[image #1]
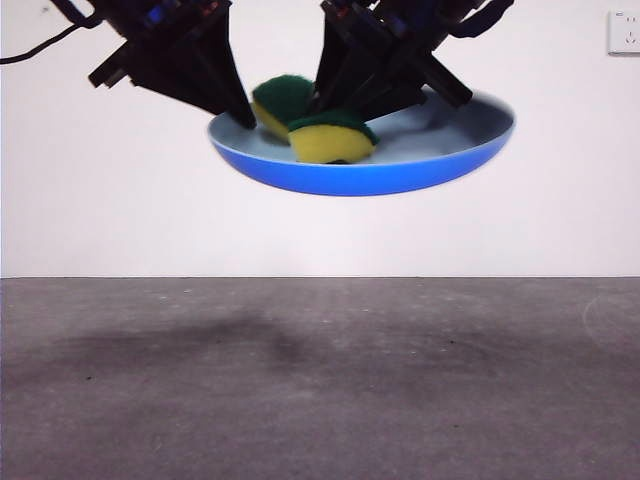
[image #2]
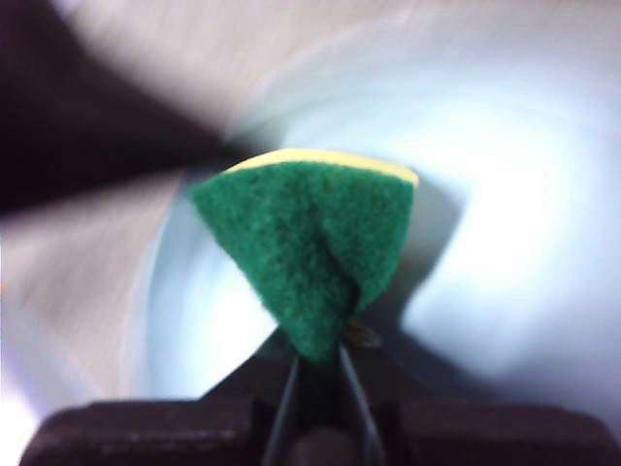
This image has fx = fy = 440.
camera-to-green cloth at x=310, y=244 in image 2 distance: 10.5 cm.
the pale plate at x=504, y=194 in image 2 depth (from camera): 17.7 cm.
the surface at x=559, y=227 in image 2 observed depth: 16.7 cm.
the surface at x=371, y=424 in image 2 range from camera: 7.2 cm.
